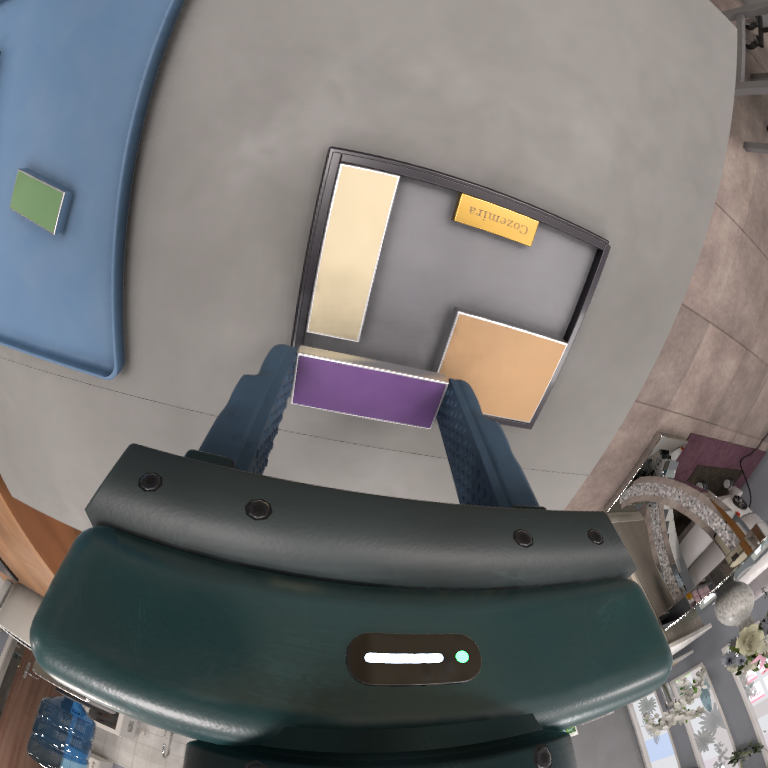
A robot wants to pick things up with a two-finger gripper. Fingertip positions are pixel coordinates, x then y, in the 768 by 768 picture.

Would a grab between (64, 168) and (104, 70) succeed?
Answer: No

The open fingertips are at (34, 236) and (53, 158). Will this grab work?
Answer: Yes

